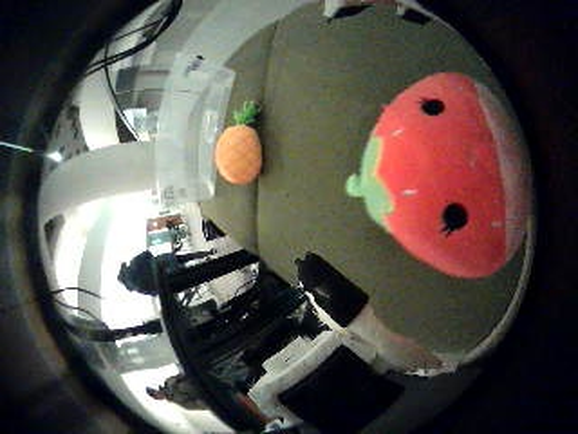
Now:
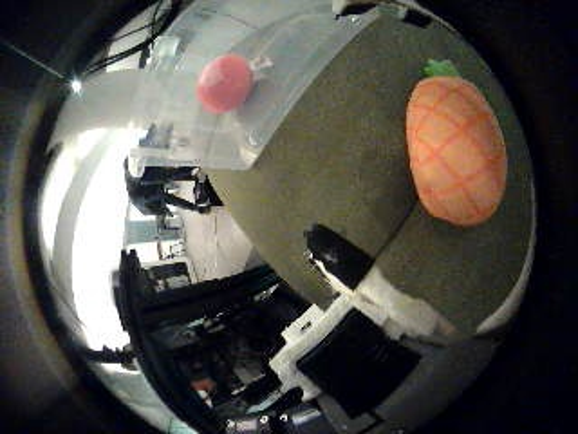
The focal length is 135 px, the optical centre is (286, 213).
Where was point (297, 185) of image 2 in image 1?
[229, 195]
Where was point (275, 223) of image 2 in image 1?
[229, 217]
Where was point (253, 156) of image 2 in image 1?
[212, 189]
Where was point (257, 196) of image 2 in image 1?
[221, 208]
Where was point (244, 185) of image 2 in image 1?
[216, 205]
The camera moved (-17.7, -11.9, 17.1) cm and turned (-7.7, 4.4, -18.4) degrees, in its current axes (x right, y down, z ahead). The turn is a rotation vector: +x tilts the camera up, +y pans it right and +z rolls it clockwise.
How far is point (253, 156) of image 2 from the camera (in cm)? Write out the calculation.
In image 1: (212, 189)
Lens distortion: too large to triangulate
Estimated depth ≈ 20.7 cm
